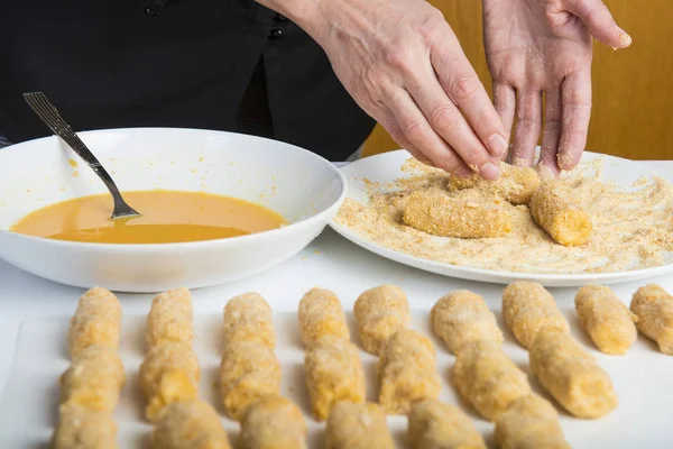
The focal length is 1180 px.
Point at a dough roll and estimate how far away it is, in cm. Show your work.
Location: (455, 216)
Opposite edges: (404, 209), (510, 223)
Size in pixels = √((510 − 404)² + (223 − 209)²) = 107 px
Real size ≈ 6.8 cm
Distance = focal length × real size / size in pixels = 1180 × 6.8 / 107 = 75.0 cm
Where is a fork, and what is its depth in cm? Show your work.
Location: (77, 147)
Opposite edges: (30, 92), (132, 216)
Size in pixels = √((132 − 30)² + (216 − 92)²) = 161 px
Real size ≈ 10.4 cm
Distance = focal length × real size / size in pixels = 1180 × 10.4 / 161 = 76.2 cm
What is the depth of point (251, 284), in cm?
69.0
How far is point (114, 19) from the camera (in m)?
0.934
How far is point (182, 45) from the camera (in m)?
0.960
